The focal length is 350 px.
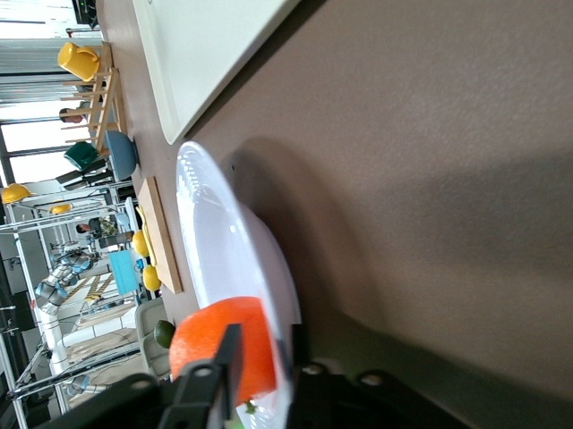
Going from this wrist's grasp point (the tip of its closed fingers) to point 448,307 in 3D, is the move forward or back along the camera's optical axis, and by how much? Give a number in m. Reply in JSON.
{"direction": "back", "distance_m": 0.050}

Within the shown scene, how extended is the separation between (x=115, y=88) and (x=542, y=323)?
3.312ft

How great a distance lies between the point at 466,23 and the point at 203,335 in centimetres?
16.9

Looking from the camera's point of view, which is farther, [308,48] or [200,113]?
[200,113]

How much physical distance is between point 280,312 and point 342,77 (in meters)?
0.106

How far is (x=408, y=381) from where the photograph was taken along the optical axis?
13.8 centimetres

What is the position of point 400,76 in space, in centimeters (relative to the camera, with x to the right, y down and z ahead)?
(3.6, -4.5, 11.0)

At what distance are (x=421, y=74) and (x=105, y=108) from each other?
1.008 m

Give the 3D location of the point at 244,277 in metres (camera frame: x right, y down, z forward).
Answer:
(-0.035, 0.049, 0.273)

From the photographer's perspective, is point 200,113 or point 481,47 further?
point 200,113

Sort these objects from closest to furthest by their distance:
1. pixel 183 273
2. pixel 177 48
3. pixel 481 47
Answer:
pixel 481 47, pixel 177 48, pixel 183 273

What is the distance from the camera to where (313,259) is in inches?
7.30

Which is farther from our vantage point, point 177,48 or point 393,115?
point 177,48

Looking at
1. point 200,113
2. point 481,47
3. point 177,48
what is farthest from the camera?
point 177,48

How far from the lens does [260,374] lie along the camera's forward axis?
0.547 feet

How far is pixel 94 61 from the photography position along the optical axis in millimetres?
882

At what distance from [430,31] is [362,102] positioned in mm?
35

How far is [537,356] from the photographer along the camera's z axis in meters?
0.091

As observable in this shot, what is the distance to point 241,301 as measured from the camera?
197mm

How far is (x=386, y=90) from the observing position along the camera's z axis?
11.6cm

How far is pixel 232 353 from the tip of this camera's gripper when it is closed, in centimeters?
3.2

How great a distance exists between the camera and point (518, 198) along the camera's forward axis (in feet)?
0.283

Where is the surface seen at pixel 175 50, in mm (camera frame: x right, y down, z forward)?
(-108, -157, 327)

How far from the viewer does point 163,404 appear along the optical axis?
4.19 inches

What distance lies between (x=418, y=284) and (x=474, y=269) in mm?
24

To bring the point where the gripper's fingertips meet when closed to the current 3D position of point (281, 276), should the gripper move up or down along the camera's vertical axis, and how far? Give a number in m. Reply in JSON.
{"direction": "up", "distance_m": 0.029}

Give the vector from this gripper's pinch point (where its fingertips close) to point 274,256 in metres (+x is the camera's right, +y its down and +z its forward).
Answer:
(0.003, -0.039, 0.015)
